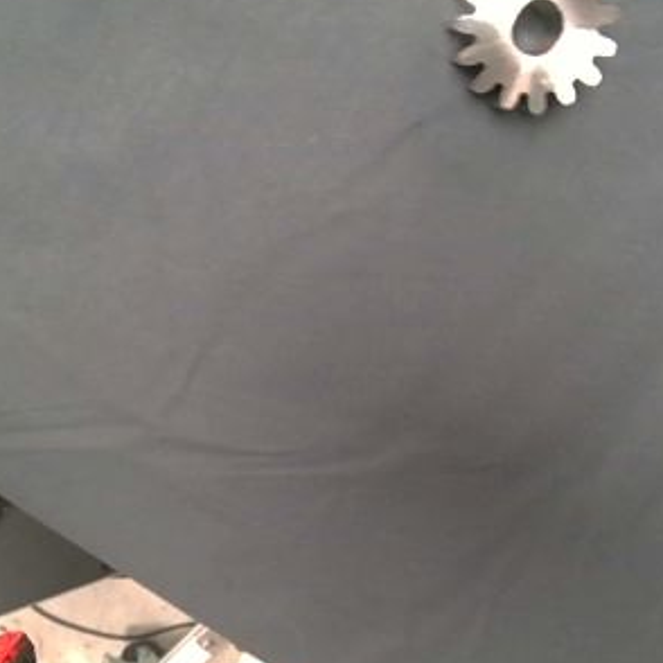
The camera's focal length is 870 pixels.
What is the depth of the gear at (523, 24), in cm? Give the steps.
Actual span ~ 4.8 cm
Endpoints: (456, 29), (614, 19)
Apparent span = sqrt((614 - 456)**2 + (29 - 19)**2) = 158 px
Depth = focal length * actual span / apparent span = 870 * 4.8 / 158 = 26.4 cm
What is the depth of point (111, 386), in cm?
32.9
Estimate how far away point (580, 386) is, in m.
0.336
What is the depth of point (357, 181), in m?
0.302
